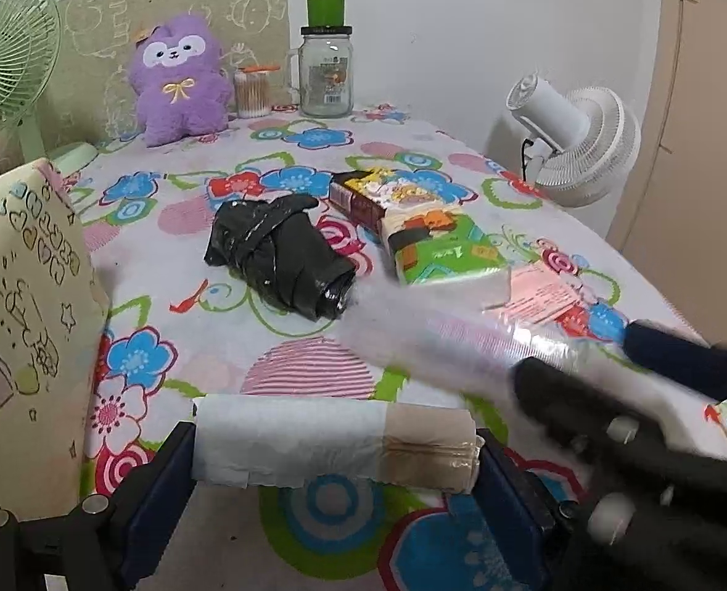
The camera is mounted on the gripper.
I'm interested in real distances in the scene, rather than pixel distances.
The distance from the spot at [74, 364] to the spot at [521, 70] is 925 mm.
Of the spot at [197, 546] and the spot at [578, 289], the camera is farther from the spot at [578, 289].
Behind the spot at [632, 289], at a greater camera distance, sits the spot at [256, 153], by 147 mm.
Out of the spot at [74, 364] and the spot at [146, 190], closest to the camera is the spot at [74, 364].
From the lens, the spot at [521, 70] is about 697 mm away.
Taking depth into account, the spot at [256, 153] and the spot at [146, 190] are 123 mm apart.
